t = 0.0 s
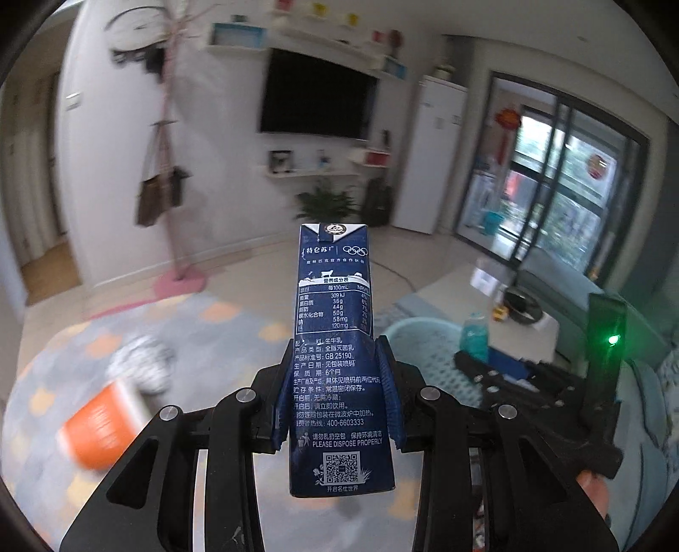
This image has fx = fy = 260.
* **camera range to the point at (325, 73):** 58.6 in
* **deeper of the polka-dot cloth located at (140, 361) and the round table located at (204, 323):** the round table
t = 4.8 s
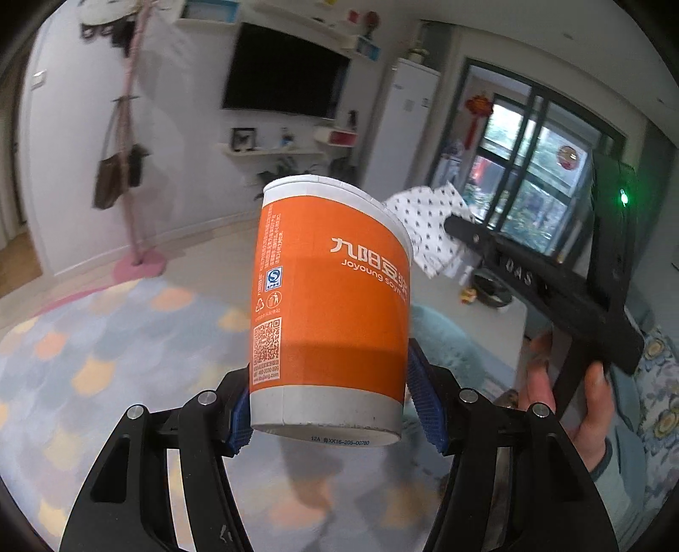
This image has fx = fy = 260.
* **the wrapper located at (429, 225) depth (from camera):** 8.3 in
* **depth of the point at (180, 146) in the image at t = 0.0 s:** 48.4 in
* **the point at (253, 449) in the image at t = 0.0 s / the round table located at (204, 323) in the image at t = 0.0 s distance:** 11.9 in
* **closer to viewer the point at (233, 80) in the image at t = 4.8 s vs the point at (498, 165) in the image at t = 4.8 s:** the point at (233, 80) in the image at t = 4.8 s
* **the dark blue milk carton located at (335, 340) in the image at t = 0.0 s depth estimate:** 4.2 in
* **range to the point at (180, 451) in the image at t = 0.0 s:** 2.2 in
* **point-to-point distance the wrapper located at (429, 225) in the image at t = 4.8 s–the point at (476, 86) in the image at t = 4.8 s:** 182.6 in
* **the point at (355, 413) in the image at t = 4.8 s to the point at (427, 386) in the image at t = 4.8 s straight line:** 1.2 in
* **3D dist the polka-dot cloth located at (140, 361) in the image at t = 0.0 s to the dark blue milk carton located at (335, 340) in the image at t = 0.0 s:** 11.3 in
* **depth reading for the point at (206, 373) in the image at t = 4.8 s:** 8.7 in
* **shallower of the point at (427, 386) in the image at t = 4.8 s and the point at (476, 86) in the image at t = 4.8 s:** the point at (427, 386) in the image at t = 4.8 s
